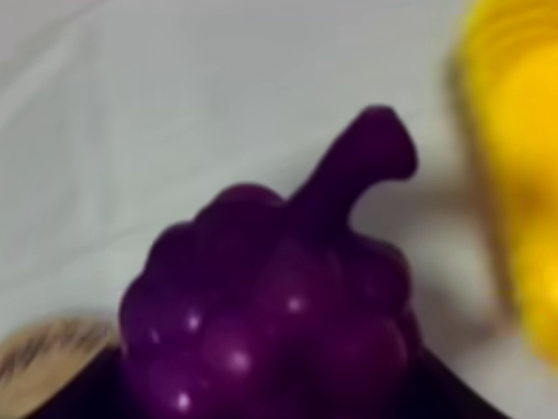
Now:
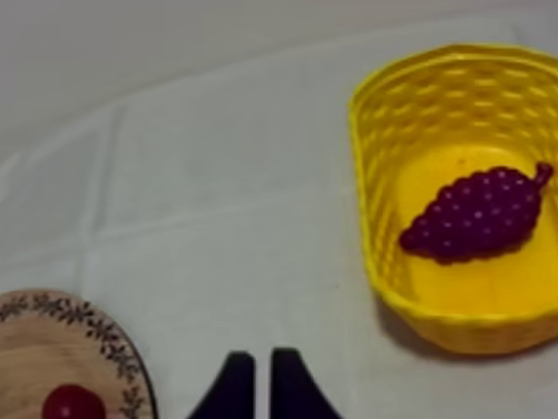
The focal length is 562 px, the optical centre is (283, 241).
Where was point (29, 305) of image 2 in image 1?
[56, 343]
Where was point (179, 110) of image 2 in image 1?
[165, 23]
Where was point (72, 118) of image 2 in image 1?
[24, 60]
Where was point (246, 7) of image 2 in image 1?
out of view
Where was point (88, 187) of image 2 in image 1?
[76, 157]
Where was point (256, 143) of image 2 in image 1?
[289, 60]
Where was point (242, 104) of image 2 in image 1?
[253, 3]
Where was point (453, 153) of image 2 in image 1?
[555, 55]
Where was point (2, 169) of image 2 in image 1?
out of view
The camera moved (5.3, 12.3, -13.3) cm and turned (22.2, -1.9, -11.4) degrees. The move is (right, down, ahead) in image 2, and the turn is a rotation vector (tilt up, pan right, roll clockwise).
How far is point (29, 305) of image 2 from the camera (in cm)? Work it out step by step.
Same point in image 1: (56, 343)
Lens distortion: too large to triangulate
Depth by eye: about 48.5 cm
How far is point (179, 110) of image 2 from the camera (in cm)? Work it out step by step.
Same point in image 1: (165, 23)
Lens distortion: too large to triangulate
Depth by eye: about 57.8 cm
